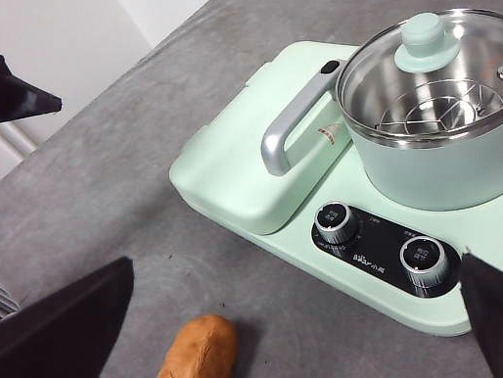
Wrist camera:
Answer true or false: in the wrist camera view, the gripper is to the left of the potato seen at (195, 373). false
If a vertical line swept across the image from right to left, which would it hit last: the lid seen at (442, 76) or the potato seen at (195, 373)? the potato
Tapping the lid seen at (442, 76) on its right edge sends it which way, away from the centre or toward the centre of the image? toward the centre
